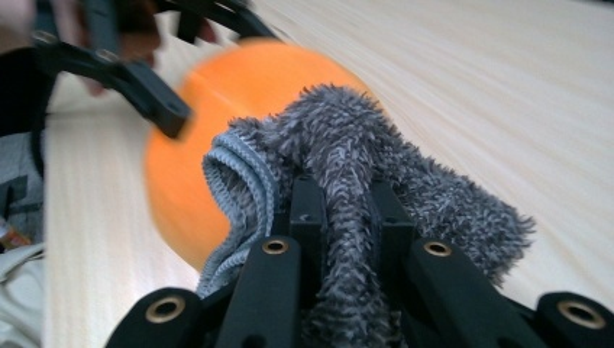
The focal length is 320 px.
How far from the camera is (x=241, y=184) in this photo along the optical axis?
100 mm

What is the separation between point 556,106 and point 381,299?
0.249 metres

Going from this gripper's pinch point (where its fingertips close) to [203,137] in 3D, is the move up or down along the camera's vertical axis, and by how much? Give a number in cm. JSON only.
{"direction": "up", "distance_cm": 2.3}

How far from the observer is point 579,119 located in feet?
0.737

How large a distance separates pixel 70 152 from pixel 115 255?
0.124 meters

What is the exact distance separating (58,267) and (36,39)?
0.124 meters

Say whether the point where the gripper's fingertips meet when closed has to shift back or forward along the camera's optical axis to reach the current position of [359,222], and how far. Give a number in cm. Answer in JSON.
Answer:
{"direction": "back", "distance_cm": 2.9}

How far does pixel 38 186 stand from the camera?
125.5 cm

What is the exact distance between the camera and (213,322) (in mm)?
67

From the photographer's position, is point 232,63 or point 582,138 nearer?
point 232,63

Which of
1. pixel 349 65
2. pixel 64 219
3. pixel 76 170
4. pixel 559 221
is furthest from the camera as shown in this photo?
pixel 349 65

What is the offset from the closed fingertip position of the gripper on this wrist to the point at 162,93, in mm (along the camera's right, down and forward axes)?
(-71, -43, 22)

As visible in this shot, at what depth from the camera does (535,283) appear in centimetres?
15.0

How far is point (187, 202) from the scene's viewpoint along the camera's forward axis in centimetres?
11.2

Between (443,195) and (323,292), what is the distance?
0.053 m

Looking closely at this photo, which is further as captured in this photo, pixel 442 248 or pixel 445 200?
pixel 445 200

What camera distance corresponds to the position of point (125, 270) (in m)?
0.175

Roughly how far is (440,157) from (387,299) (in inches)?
6.16

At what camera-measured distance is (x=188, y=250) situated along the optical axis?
0.117 m

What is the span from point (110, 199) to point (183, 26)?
0.414 ft

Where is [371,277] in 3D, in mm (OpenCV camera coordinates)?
(16, 25, 78)

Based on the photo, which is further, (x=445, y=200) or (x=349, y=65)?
(x=349, y=65)

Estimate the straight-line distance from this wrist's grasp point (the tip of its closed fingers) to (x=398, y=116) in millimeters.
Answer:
156

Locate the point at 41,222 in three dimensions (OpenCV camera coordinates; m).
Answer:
(-0.953, 0.171, 1.122)

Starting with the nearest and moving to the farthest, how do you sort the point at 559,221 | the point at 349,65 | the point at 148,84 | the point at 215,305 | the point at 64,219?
the point at 215,305
the point at 148,84
the point at 559,221
the point at 64,219
the point at 349,65

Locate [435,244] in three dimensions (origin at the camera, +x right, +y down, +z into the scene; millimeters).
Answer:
(30, 16, 72)

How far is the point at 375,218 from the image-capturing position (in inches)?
3.12
